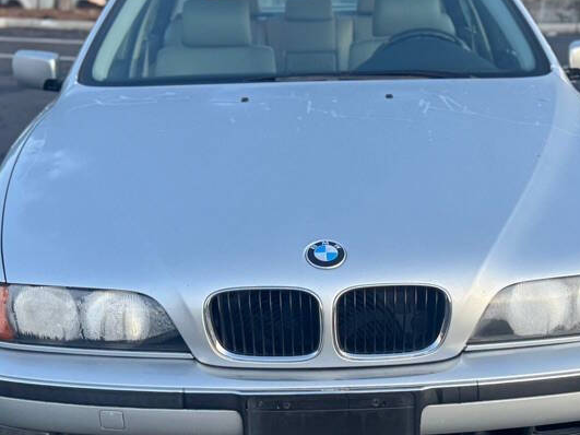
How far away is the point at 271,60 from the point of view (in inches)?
159

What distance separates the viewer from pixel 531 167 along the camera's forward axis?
295 cm

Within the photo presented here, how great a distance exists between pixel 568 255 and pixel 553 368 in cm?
27

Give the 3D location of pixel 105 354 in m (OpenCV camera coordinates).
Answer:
(-0.43, 0.32, 2.61)

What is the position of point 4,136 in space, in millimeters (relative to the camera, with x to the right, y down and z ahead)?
(-2224, -634, 8877)

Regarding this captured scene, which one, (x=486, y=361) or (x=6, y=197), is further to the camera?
(x=6, y=197)

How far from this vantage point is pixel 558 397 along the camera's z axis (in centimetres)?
252

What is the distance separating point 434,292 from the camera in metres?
2.54

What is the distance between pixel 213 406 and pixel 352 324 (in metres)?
0.36

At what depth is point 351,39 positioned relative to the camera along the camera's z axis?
4189 mm

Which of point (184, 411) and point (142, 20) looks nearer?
point (184, 411)

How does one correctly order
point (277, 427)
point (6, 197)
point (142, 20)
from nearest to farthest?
point (277, 427) < point (6, 197) < point (142, 20)

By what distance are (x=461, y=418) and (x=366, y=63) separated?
1776 mm

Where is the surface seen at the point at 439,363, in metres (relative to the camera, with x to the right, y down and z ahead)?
(0.34, 0.33, 2.53)

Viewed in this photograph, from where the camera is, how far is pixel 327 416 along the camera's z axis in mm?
2473

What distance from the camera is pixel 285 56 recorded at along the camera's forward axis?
409cm

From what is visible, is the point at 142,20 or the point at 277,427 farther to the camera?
the point at 142,20

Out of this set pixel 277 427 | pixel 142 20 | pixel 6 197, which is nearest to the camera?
pixel 277 427

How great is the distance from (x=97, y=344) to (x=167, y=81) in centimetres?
147

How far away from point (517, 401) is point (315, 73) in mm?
1733

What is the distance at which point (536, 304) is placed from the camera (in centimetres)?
258

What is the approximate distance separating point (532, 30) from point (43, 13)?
69.2ft

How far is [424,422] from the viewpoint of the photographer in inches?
98.0
